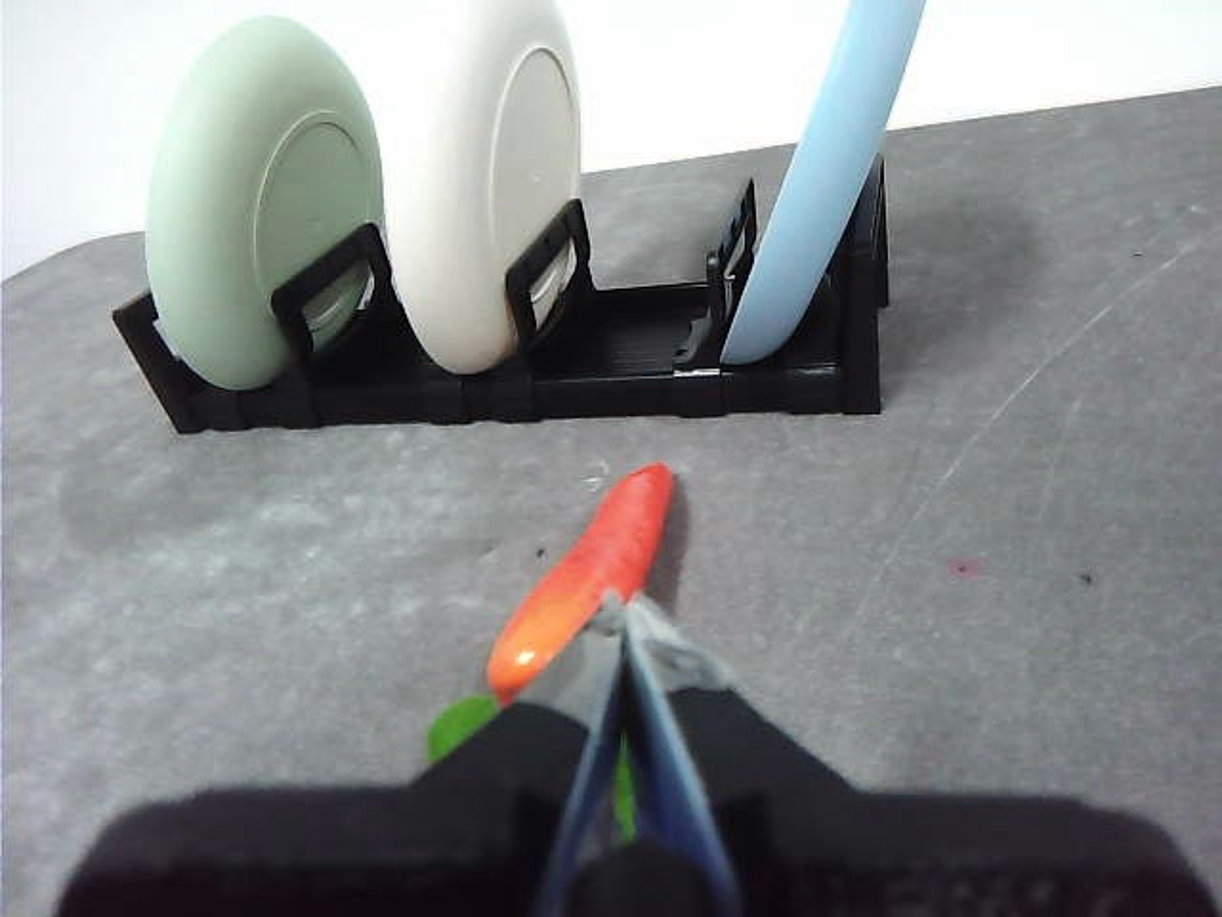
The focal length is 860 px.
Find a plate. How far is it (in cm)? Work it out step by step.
Pixel: (270, 163)
Endpoints: (162, 333), (340, 62)
Size in pixels = sqrt((340 - 162)^2 + (333 - 62)^2) = 324 px
Real size: about 16.8 cm
Distance = focal length * real size / size in pixels = 860 * 16.8 / 324 = 44.6 cm
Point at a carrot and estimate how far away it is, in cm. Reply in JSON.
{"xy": [613, 553], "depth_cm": 29.7}
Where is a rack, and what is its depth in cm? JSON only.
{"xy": [625, 352], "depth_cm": 46.9}
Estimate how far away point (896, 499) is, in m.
0.330
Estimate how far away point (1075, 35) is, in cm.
64.5
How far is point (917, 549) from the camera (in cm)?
30.6
